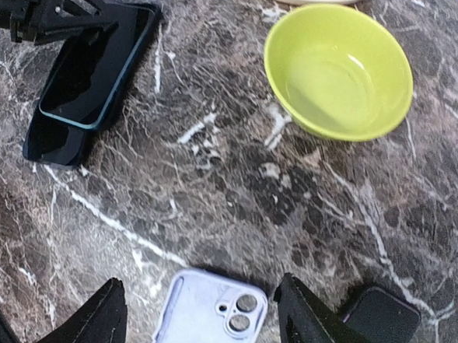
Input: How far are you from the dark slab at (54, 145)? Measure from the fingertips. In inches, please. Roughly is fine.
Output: 8 inches
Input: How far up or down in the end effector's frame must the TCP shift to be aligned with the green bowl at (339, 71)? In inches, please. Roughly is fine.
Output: 3 inches up
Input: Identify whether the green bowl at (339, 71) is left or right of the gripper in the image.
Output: right
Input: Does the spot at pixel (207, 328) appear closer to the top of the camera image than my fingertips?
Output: no
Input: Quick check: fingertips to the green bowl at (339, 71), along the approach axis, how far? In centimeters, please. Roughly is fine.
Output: 15 centimeters
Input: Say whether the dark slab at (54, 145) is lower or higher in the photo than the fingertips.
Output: higher
